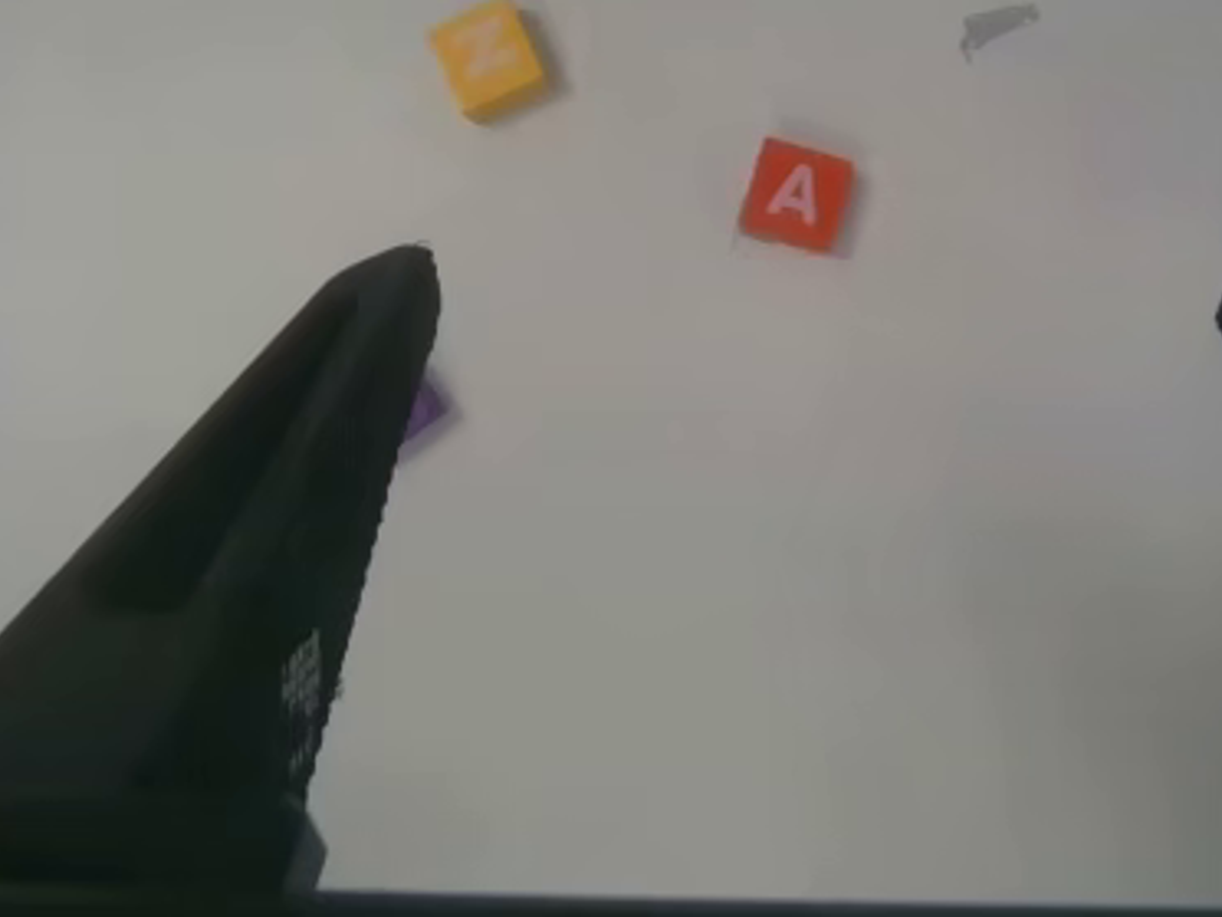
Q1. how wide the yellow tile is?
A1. 1.1 inches

